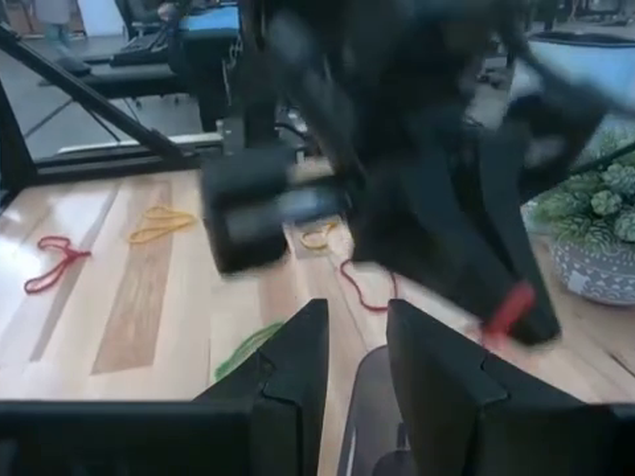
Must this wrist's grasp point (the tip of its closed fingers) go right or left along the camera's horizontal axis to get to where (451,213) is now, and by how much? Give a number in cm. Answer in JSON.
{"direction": "right", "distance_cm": 3.9}

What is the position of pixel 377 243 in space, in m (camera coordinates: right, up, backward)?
(0.025, -0.002, -0.175)

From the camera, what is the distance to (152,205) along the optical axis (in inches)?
22.30

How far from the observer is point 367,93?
17.3cm

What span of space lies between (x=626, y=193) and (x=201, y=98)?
1.100 metres

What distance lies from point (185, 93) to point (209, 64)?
0.336 ft

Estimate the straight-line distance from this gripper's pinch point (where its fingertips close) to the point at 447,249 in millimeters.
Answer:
59

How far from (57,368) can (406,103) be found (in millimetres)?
323

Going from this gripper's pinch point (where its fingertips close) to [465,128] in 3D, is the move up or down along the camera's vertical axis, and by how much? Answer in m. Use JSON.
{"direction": "up", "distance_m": 0.063}

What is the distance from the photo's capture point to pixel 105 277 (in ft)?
1.421

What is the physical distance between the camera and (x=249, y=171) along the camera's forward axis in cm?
14.8

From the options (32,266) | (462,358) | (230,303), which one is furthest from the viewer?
(32,266)

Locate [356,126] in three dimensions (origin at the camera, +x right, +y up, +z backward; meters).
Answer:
(0.016, 0.045, -0.173)

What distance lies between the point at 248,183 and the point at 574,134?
15.1cm

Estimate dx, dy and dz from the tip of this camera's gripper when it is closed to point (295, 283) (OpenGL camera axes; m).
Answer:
(-0.031, -0.025, -0.304)

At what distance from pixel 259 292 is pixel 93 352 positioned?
14.5 centimetres

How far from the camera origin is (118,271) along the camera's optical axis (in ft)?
1.441

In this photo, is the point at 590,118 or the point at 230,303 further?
the point at 230,303

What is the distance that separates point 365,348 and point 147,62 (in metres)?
1.069

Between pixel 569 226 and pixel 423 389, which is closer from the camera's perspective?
pixel 423 389

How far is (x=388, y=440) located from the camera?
0.871 ft

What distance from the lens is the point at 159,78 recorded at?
3.496 ft

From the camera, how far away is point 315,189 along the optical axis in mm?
172

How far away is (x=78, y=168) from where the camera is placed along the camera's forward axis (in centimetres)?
64.6

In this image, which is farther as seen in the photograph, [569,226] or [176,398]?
[569,226]

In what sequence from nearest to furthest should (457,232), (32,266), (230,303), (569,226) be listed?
1. (457,232)
2. (569,226)
3. (230,303)
4. (32,266)

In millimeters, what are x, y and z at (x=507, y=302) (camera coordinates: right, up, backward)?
(64, -22, -145)
